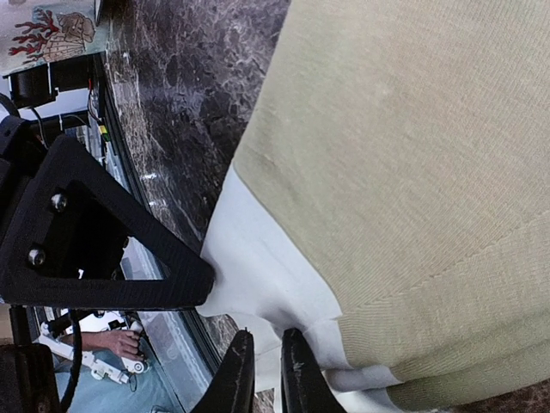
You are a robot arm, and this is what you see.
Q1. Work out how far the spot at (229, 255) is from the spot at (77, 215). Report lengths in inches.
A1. 2.4 inches

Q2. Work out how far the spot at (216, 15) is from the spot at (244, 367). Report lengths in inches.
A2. 4.5 inches

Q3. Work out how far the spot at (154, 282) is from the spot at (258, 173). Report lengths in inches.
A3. 2.1 inches

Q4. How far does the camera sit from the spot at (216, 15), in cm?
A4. 8.9 centimeters

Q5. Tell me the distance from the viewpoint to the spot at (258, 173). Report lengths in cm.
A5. 8.4 centimeters

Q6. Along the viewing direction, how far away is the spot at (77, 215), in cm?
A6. 9.8 centimeters

